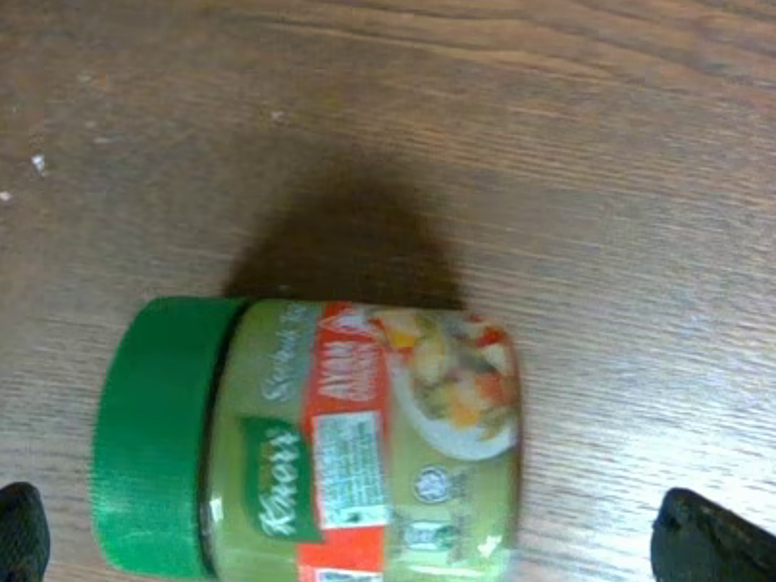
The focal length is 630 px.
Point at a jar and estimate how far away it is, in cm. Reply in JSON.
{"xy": [307, 465], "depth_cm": 12.2}
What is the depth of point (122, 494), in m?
0.13
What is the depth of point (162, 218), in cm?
17.2
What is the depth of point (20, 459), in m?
0.20
